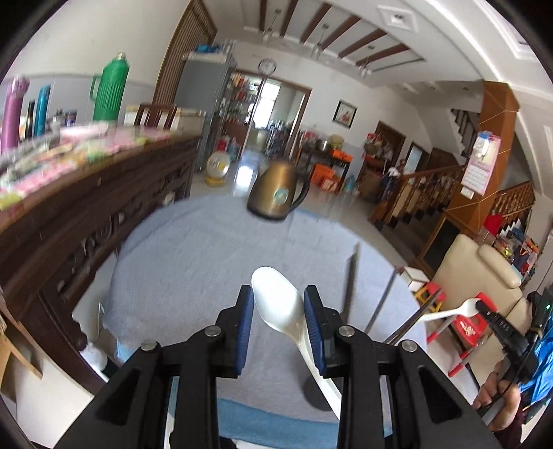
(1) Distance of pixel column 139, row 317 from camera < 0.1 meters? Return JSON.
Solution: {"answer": false}
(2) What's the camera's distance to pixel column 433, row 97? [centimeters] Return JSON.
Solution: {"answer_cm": 278.8}
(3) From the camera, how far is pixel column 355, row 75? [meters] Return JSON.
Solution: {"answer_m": 3.365}
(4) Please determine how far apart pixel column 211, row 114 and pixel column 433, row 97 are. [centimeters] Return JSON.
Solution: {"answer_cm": 439.2}
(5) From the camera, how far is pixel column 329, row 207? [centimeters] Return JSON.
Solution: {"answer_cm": 333.1}
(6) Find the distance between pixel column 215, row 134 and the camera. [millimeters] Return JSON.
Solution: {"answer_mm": 3066}
